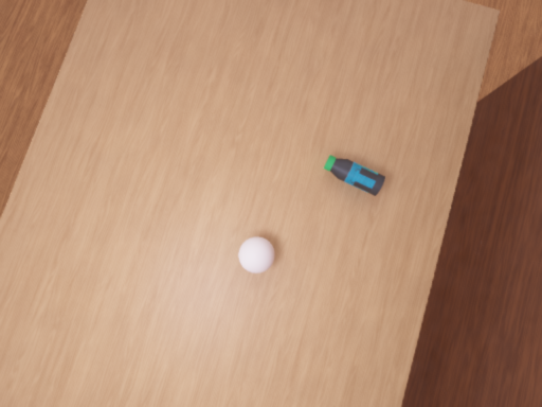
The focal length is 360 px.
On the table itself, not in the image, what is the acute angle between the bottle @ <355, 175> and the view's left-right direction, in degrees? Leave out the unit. 25
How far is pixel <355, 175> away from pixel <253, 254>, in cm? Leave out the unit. 24
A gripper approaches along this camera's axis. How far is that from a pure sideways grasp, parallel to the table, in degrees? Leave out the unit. 83
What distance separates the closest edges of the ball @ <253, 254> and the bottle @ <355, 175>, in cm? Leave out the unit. 18
